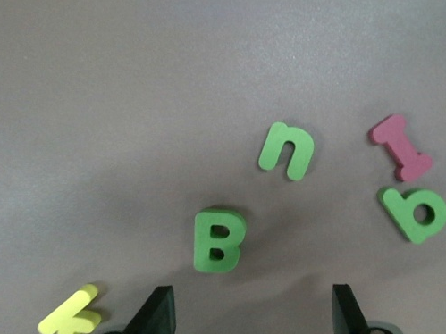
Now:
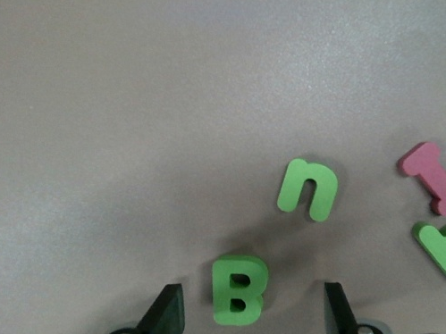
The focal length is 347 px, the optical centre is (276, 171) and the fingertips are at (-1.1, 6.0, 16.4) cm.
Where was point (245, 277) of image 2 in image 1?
[224, 228]
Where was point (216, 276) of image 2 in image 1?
[198, 227]
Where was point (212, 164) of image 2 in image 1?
[199, 124]
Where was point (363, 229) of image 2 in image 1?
[334, 190]
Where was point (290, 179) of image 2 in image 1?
[271, 140]
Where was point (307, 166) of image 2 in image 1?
[288, 129]
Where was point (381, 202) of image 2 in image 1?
[351, 166]
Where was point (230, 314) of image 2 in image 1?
[209, 262]
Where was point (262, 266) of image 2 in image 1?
[241, 219]
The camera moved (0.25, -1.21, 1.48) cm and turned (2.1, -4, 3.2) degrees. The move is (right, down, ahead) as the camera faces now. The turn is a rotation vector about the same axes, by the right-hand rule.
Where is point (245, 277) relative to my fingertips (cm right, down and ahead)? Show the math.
Same point in image 1: (224, 228)
Lens distortion: small
With the camera's turn undone = (224, 228) rotated by (-2.1, 4, -3.2) degrees = (252, 243)
Disparity in y = 243 − 277 = -34 px
Pixels from centre = 243 − 171 = 72 px
Depth = (focal length × move down − pixels from centre × move ahead) / disparity = (347 × (-1.21) − 72 × 1.48) / (-34) = (-419.87 − 106.56) / (-34) = -526.43 / (-34) = 15.5 cm
Right of the camera = (x − centre x) × depth / focal length = (245 − 276) × 15.5 / 347 = -1.4 cm
Down from the camera = (y − centre y) × depth / focal length = (277 − 171) × 15.5 / 347 = 4.7 cm
Offset = (right, down, depth) − fingertips = (-1.4, 4.7, 15.5) − (-1.1, 6.0, 16.4) = (-0.3, -1.3, -0.9) cm
Between the fingers? maybe
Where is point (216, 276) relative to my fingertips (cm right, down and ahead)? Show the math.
Same point in image 1: (198, 227)
Lens distortion: small
With the camera's turn undone = (198, 227) rotated by (-2.1, 4, -3.2) degrees = (226, 243)
Disparity in y = 243 − 276 = -33 px
Pixels from centre = 243 − 171 = 72 px
Depth = (focal length × move down − pixels from centre × move ahead) / disparity = (347 × (-1.21) − 72 × 1.48) / (-33) = (-419.87 − 106.56) / (-33) = -526.43 / (-33) = 16.0 cm
Right of the camera = (x − centre x) × depth / focal length = (216 − 276) × 16.0 / 347 = -2.8 cm
Down from the camera = (y − centre y) × depth / focal length = (276 − 171) × 16.0 / 347 = 4.8 cm
Offset = (right, down, depth) − fingertips = (-2.8, 4.8, 16.0) − (-1.1, 6.0, 16.4) = (-1.7, -1.2, -0.4) cm
Between the fingers? maybe
